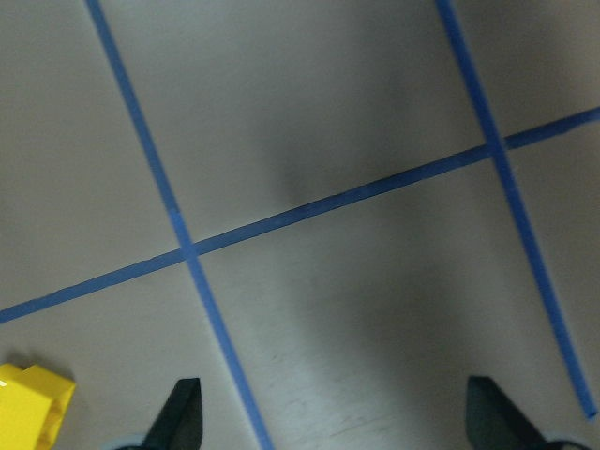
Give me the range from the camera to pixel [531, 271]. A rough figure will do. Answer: 0.31 m
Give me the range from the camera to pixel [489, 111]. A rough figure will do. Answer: 0.30 m
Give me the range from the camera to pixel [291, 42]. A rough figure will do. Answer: 0.31 m
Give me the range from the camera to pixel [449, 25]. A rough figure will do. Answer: 0.30 m
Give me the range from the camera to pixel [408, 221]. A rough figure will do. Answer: 0.31 m
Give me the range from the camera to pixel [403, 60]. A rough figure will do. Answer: 0.30 m
